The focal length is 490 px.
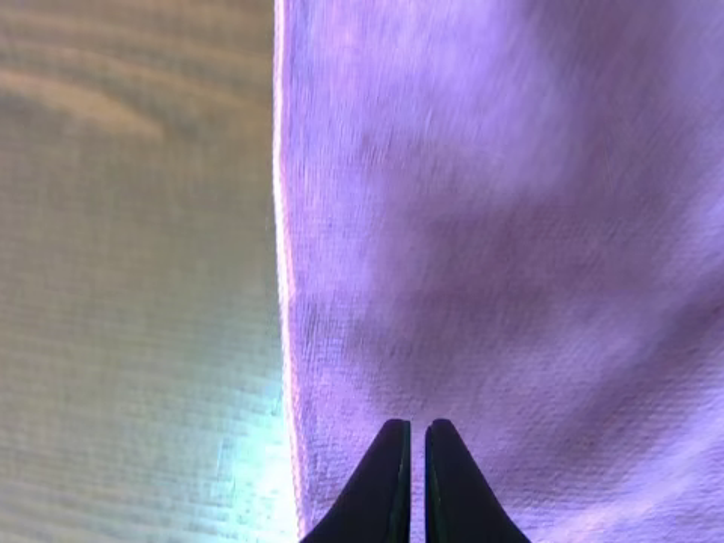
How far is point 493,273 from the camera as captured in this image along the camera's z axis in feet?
0.46

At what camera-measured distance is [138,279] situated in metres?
0.16

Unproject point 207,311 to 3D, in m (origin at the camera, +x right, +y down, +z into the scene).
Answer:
(-0.048, 0.012, 0.159)

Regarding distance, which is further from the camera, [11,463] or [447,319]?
[11,463]

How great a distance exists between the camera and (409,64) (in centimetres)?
14.5

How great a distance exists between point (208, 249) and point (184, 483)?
0.07 meters

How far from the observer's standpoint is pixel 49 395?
0.551 ft

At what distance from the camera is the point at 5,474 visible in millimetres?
171

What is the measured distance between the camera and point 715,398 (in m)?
0.13

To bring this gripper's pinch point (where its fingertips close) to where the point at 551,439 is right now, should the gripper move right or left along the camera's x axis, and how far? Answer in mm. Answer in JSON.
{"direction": "right", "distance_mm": 45}

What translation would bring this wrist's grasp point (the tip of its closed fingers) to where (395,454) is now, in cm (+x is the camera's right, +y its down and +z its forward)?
(-0.4, -0.5, -1.8)

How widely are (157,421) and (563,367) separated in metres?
0.13

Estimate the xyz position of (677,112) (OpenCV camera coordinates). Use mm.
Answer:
(91, -46, 132)

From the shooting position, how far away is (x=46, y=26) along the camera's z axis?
16.9cm

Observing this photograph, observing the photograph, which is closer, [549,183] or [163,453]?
[549,183]

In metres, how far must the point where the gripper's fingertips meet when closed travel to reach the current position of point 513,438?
0.06

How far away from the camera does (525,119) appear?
0.14 m

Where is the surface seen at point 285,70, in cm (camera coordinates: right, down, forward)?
(-2.3, -6.2, 15.3)

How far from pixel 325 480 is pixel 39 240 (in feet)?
0.39

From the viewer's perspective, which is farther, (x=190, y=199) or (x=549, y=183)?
(x=190, y=199)

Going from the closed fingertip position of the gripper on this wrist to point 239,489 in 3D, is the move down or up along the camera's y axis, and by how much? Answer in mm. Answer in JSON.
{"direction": "down", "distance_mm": 34}

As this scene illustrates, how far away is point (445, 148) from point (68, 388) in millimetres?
142

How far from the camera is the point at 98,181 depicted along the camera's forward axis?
16.5 cm

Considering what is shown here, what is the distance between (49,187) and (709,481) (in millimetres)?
221
